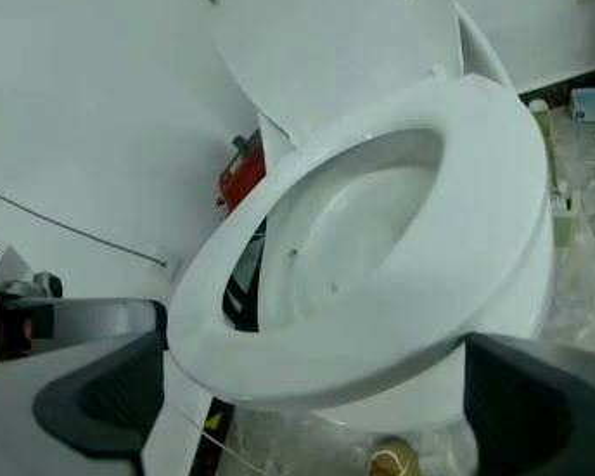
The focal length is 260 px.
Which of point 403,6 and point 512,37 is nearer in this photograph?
point 403,6

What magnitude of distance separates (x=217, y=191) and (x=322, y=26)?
2.328 feet

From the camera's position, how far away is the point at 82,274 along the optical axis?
0.57m

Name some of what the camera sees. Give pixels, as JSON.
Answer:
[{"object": "tan shoe", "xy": [391, 473]}]

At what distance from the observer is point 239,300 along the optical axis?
0.86 meters

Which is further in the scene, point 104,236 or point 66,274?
point 104,236

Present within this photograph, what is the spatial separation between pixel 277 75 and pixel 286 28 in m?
0.08

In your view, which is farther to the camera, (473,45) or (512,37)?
(512,37)

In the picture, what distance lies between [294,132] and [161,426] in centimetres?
86.2

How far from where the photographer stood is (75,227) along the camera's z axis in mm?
565

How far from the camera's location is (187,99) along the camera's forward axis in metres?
0.87

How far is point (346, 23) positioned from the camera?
0.30 m

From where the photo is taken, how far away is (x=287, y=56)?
14.44 inches

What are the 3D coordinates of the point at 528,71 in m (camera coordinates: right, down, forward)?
(0.652, -0.451, 0.489)

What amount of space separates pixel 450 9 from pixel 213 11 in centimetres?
37.0

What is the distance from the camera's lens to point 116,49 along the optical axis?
2.162 feet

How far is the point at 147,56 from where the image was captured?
2.432 feet

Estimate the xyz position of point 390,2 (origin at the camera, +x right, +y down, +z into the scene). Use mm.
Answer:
(122, -309, 252)
